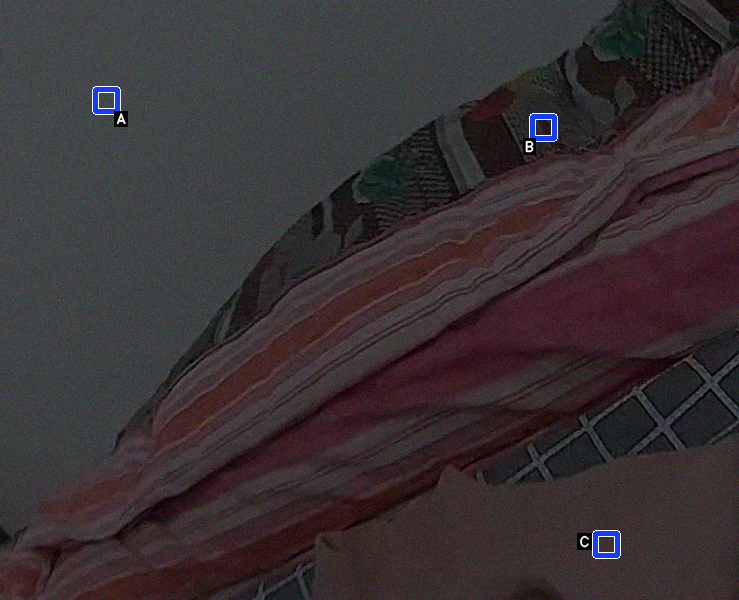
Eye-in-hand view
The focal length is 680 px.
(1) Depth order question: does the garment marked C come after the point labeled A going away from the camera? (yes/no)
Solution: No.
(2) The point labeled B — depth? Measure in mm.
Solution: 617 millimetres.
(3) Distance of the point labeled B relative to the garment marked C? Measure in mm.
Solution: 405 millimetres.
